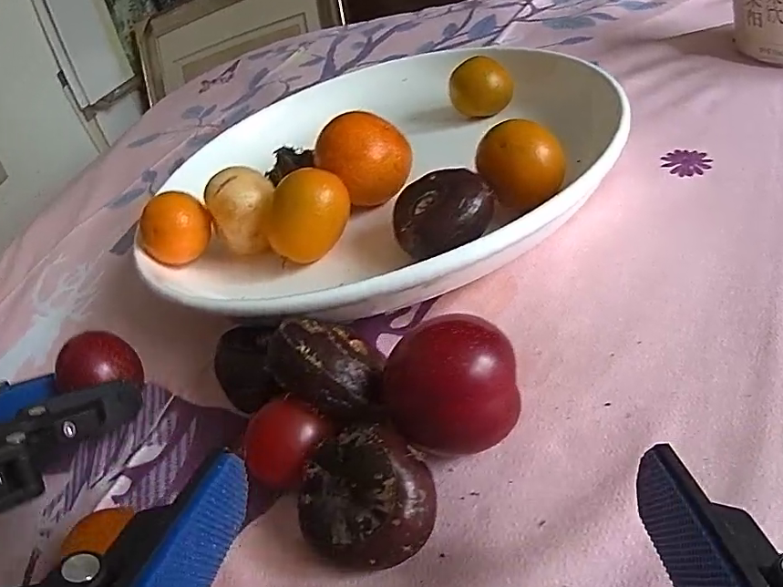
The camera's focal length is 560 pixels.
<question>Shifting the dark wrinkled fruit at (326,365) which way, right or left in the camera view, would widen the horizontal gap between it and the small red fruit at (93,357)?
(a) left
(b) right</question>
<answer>(b) right</answer>
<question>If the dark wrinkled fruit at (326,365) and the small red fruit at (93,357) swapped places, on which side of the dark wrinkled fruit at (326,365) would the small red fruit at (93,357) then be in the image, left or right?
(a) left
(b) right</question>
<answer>(b) right</answer>
